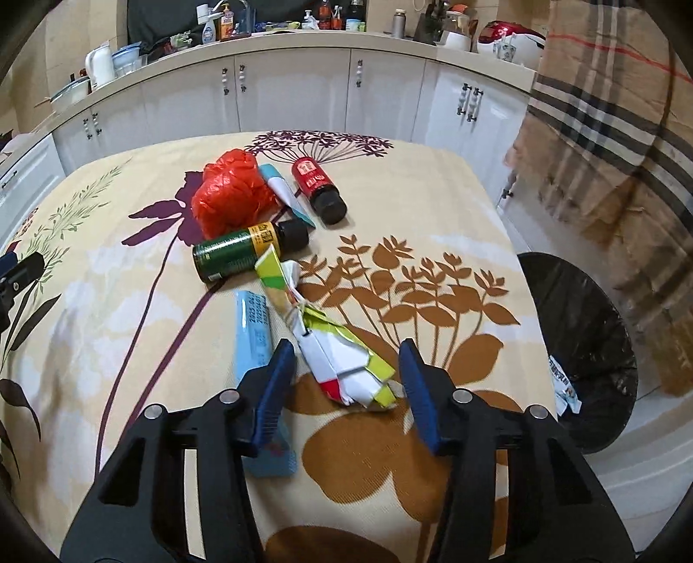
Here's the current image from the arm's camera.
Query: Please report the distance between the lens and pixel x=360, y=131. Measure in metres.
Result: 0.996m or so.
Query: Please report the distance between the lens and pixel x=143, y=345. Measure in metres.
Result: 0.117m or so.
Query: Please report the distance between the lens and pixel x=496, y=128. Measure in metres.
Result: 0.558m or so.
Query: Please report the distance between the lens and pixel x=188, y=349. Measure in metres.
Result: 0.120m or so.
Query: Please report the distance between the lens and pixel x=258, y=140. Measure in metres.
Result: 0.285m or so.
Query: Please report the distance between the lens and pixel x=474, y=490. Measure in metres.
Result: 0.042m or so.
